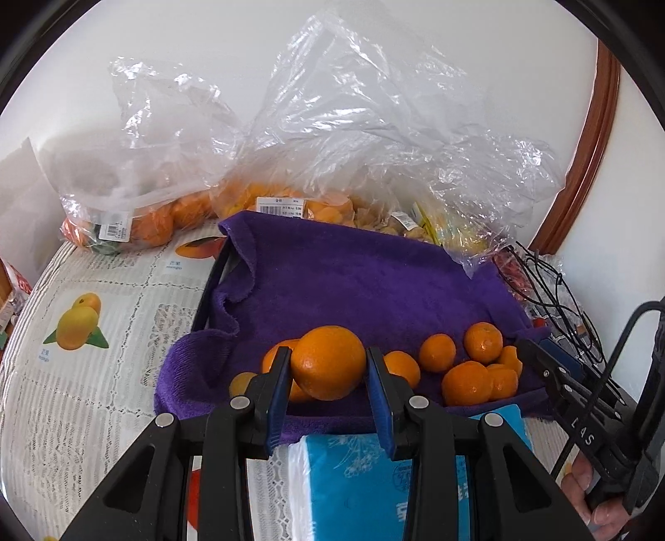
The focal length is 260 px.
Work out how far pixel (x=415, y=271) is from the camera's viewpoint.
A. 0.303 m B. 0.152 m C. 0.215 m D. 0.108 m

A

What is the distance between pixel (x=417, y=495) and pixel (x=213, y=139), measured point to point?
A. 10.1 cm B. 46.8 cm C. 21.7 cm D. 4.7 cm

C

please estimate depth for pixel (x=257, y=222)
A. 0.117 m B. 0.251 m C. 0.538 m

B

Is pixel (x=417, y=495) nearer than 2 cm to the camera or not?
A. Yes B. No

B

